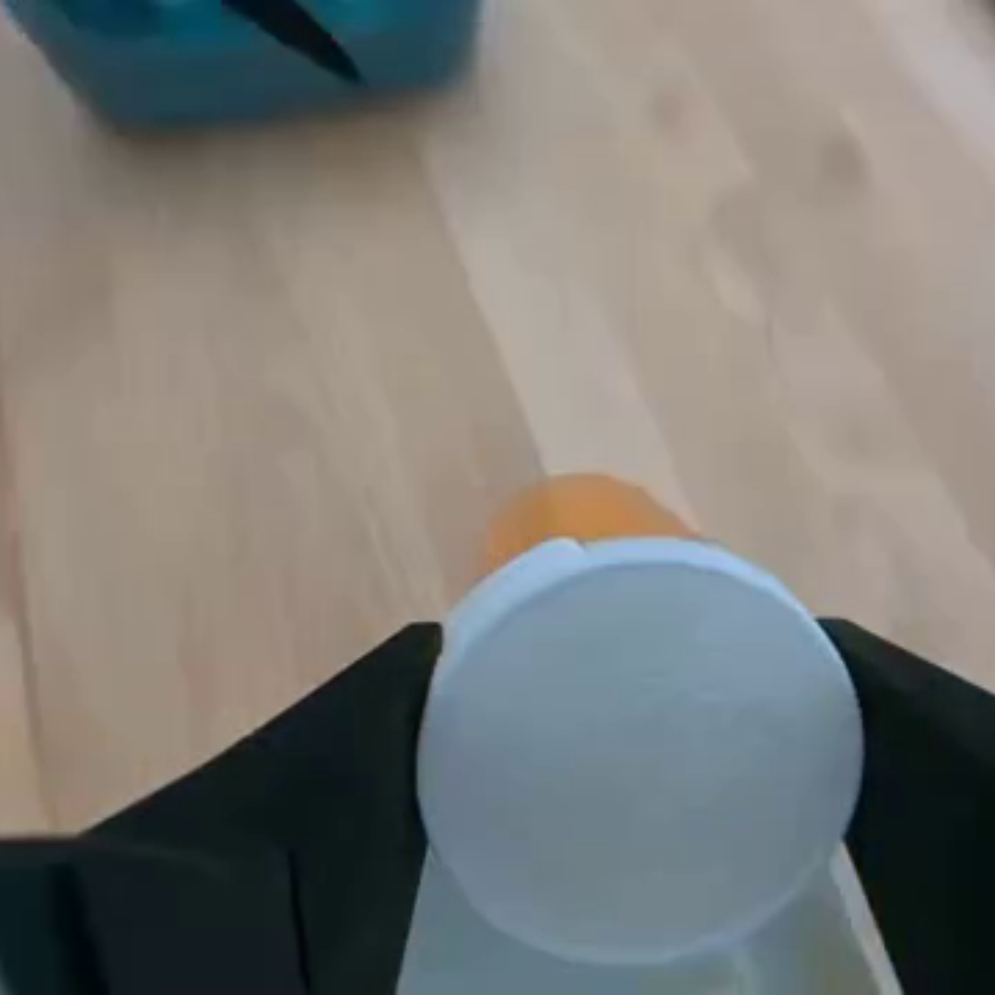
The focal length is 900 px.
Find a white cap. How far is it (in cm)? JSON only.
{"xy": [645, 719], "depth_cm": 8.7}
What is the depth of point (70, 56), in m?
0.35
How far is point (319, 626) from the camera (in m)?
0.30
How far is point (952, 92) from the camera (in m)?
0.42
